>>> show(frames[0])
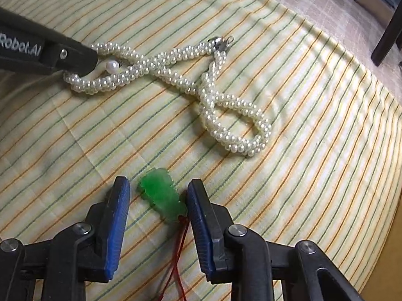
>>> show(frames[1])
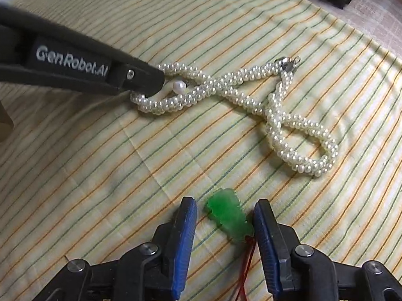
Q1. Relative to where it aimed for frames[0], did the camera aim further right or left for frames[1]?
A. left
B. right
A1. A. left

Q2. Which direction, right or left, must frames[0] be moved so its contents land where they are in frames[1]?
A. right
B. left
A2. A. right

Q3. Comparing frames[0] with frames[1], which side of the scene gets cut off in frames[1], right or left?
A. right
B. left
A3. A. right

